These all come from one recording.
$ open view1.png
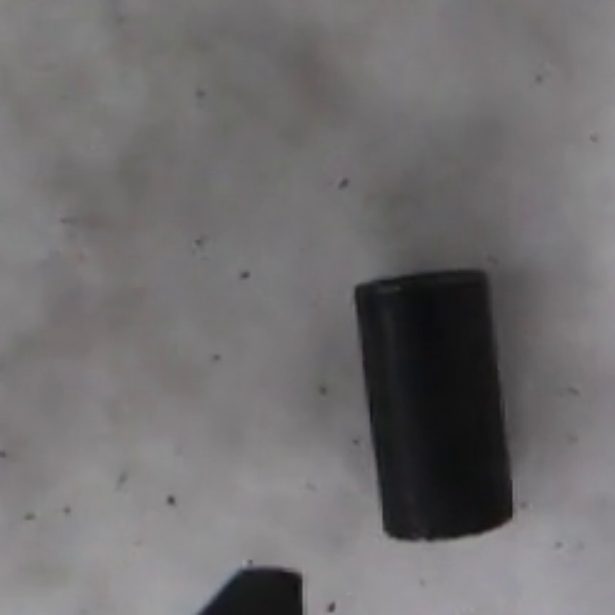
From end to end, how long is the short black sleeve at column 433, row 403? Approx. 34 mm
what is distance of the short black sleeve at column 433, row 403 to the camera Approx. 155 mm
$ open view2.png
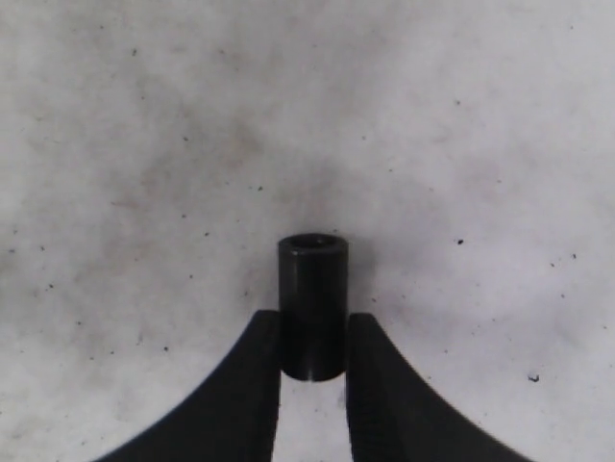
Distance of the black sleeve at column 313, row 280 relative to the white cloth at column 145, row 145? Approx. 56 mm
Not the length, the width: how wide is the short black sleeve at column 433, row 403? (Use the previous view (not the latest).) Approx. 17 mm
